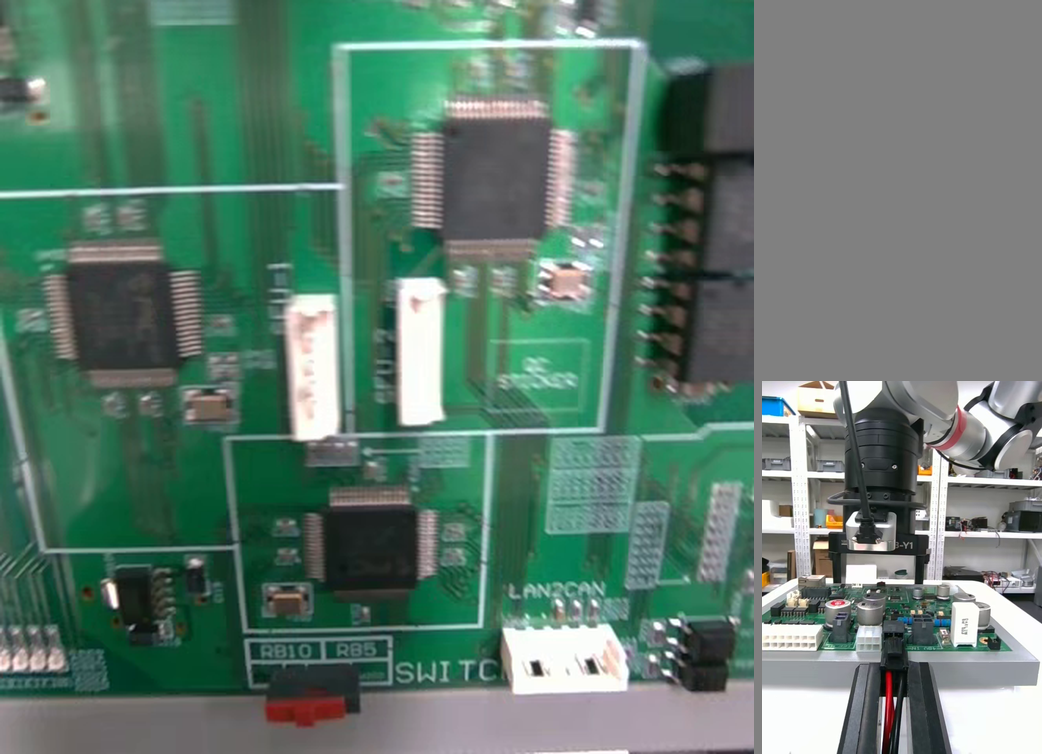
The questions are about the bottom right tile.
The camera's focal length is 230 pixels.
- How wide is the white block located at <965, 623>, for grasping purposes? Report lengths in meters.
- 0.018 m.
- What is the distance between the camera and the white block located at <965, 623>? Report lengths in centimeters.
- 15.3 cm.
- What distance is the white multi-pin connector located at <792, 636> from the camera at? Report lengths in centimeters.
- 13.8 cm.
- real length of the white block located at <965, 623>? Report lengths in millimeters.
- 29 mm.
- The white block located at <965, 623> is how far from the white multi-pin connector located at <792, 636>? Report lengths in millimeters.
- 110 mm.
